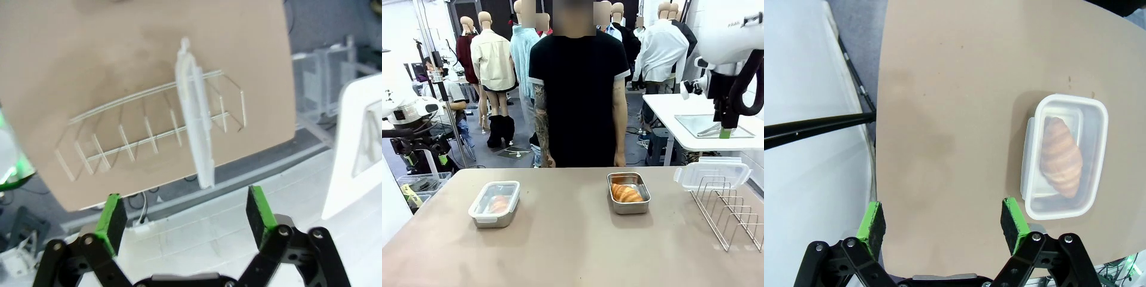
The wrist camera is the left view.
Prompt: Report the depth value at pixel (132, 261).
[A] 146.7 cm [B] 72.1 cm
Response: [A] 146.7 cm

Prompt: So is pixel (210, 108) further from the camera than 23 cm, would you say?
[A] Yes [B] No
Response: [A] Yes

Prompt: How far is pixel (357, 80) from where the picture was taken?
[A] 25.1 cm [B] 12.7 cm [C] 6.5 cm [D] 49.5 cm
Response: [D] 49.5 cm

